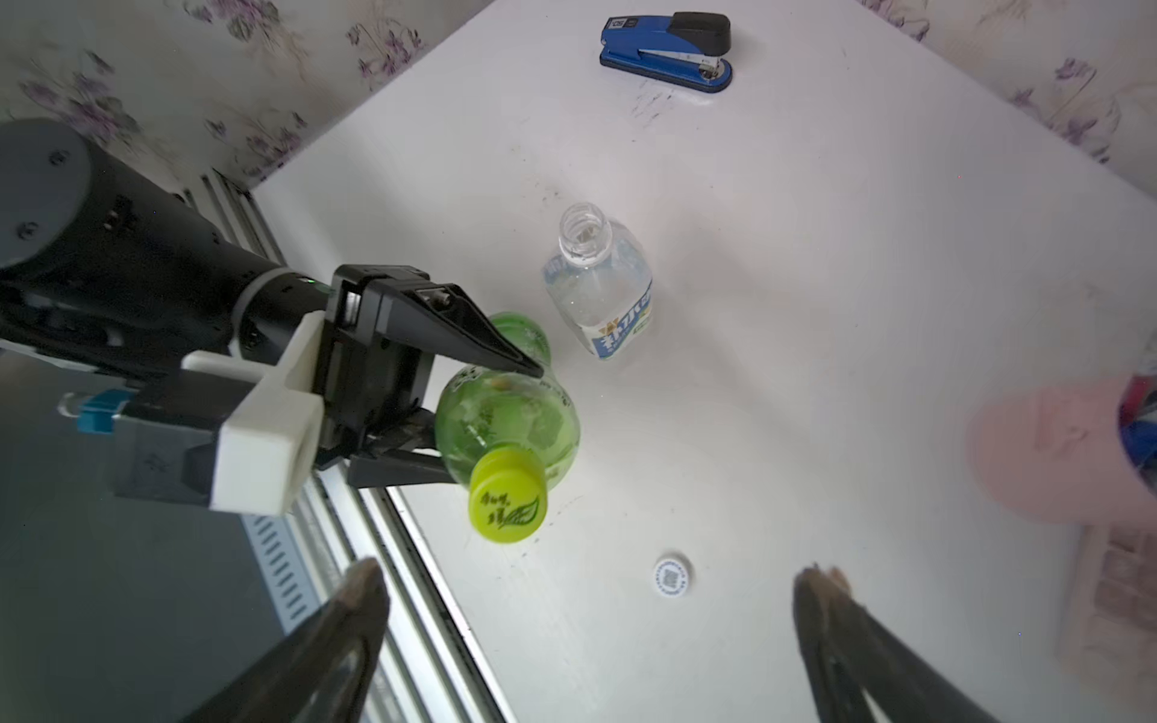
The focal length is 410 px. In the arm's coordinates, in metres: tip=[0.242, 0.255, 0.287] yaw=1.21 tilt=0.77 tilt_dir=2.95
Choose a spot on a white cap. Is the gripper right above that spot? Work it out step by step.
White cap: pixel (672, 568)
Spot straight below the gripper: (636, 516)
Offset right in the picture ≈ 0.030 m
Offset up in the picture ≈ -0.039 m
Picture right, in the arm's axes = (cos(yaw), sin(yaw)) = (cos(1.21), sin(1.21)) = (0.353, 0.936)
Picture up, in the arm's axes = (-sin(yaw), cos(yaw)) = (-0.936, 0.353)
Move = offset right × picture right + offset up × picture up = 0.030 × (0.353, 0.936) + (-0.039) × (-0.936, 0.353) = (0.047, 0.014) m
Goal = tip + move = (0.242, 0.255) + (0.047, 0.014) = (0.289, 0.269) m
Length of the move = √(0.047² + 0.014²) = 0.049 m
Lined up (within 0.02 m)? 0.049 ≥ 0.02, so no
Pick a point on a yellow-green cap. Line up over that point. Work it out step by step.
Yellow-green cap: pixel (508, 478)
Spot straight below the gripper: (636, 516)
Offset right in the picture ≈ -0.036 m
Offset up in the picture ≈ 0.025 m
Picture right, in the arm's axes = (cos(yaw), sin(yaw)) = (cos(1.21), sin(1.21)) = (0.353, 0.936)
Picture up, in the arm's axes = (-sin(yaw), cos(yaw)) = (-0.936, 0.353)
Move = offset right × picture right + offset up × picture up = -0.036 × (0.353, 0.936) + 0.025 × (-0.936, 0.353) = (-0.036, -0.025) m
Goal = tip + move = (0.242, 0.255) + (-0.036, -0.025) = (0.206, 0.230) m
Length of the move = √((-0.036)² + (-0.025)²) = 0.044 m
Lined up to begin with (within 0.02 m)? 0.044 ≥ 0.02, so no
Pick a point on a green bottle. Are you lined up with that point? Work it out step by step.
Green bottle: pixel (508, 420)
Spot straight below the gripper: (636, 516)
Offset right in the picture ≈ -0.046 m
Offset up in the picture ≈ 0.049 m
Picture right, in the arm's axes = (cos(yaw), sin(yaw)) = (cos(1.21), sin(1.21)) = (0.353, 0.936)
Picture up, in the arm's axes = (-sin(yaw), cos(yaw)) = (-0.936, 0.353)
Move = offset right × picture right + offset up × picture up = -0.046 × (0.353, 0.936) + 0.049 × (-0.936, 0.353) = (-0.062, -0.026) m
Goal = tip + move = (0.242, 0.255) + (-0.062, -0.026) = (0.180, 0.229) m
Length of the move = √((-0.062)² + (-0.026)²) = 0.067 m
Lined up (within 0.02 m)? 0.067 ≥ 0.02, so no
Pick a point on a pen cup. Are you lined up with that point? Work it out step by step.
Pen cup: pixel (1050, 463)
Spot straight below the gripper: (636, 516)
Offset right in the picture ≈ 0.329 m
Offset up in the picture ≈ 0.042 m
Picture right, in the arm's axes = (cos(yaw), sin(yaw)) = (cos(1.21), sin(1.21)) = (0.353, 0.936)
Picture up, in the arm's axes = (-sin(yaw), cos(yaw)) = (-0.936, 0.353)
Move = offset right × picture right + offset up × picture up = 0.329 × (0.353, 0.936) + 0.042 × (-0.936, 0.353) = (0.077, 0.323) m
Goal = tip + move = (0.242, 0.255) + (0.077, 0.323) = (0.319, 0.578) m
Length of the move = √(0.077² + 0.323²) = 0.332 m
Lined up (within 0.02 m)? 0.332 ≥ 0.02, so no
